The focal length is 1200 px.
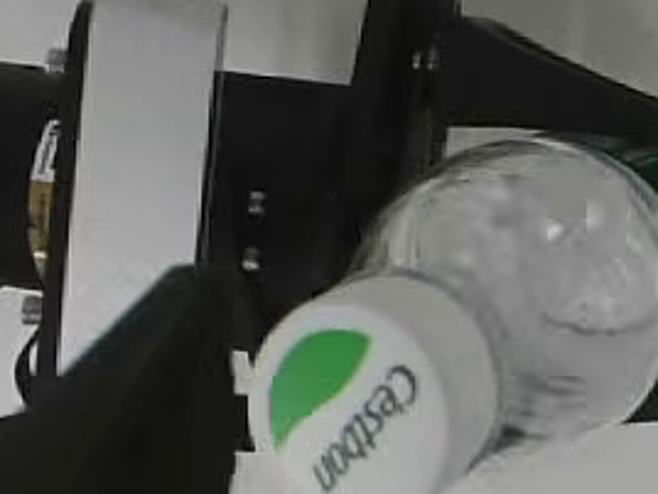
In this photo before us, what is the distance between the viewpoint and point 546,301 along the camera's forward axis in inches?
8.21

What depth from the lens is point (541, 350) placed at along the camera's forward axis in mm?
206

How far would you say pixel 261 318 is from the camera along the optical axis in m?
0.279

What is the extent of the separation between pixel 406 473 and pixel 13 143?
0.498ft

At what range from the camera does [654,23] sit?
340 mm

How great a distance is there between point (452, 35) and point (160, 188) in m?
0.088

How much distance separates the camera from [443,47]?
279 mm

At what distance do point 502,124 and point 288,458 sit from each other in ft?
0.390

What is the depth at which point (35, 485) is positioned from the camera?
8.5 cm

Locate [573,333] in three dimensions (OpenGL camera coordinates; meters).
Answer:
(0.042, -0.015, -0.209)

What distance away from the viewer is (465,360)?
0.180 metres

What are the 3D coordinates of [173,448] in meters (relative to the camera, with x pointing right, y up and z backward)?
(-0.012, -0.016, -0.104)

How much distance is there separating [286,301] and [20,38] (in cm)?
21.5

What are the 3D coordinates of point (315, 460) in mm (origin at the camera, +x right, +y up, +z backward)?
(-2, -30, -180)

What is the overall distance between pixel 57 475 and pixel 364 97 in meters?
0.202

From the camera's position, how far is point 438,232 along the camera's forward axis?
0.219 meters

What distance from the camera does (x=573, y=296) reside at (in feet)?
0.688
